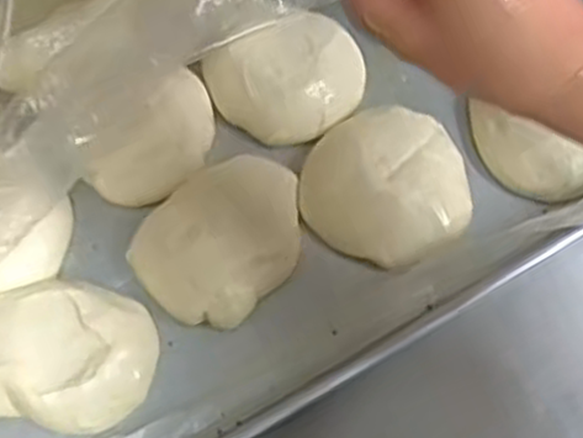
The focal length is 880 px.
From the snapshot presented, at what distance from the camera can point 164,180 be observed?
59.2cm

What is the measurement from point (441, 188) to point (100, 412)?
0.26 meters

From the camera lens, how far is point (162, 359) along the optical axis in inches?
21.80

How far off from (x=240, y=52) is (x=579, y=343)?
293mm

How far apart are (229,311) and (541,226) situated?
0.20m

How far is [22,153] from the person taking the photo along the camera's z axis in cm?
49.6

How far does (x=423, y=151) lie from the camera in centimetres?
56.7

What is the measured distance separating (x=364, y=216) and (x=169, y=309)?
5.44 inches

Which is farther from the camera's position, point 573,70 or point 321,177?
point 321,177

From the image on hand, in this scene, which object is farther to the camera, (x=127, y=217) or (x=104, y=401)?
(x=127, y=217)

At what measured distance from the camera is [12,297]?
22.06 inches

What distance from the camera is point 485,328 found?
55.6 centimetres

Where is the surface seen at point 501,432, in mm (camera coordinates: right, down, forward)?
(130, 132, 539)

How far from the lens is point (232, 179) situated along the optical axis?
55.6cm

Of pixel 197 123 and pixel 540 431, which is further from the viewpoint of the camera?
pixel 197 123

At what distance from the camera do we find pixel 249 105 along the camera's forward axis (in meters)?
0.60

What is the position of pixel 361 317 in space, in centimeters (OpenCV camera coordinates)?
(4.5, 6.3, 56.4)

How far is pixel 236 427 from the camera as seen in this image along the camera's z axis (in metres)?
0.54

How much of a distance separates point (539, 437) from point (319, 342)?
147 mm

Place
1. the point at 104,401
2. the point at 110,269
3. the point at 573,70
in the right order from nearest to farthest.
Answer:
1. the point at 573,70
2. the point at 104,401
3. the point at 110,269

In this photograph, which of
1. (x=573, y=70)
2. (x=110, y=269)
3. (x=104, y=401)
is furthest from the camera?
(x=110, y=269)

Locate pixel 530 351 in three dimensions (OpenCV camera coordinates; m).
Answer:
(0.151, 0.084, 0.554)

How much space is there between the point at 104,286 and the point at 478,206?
24.9 centimetres
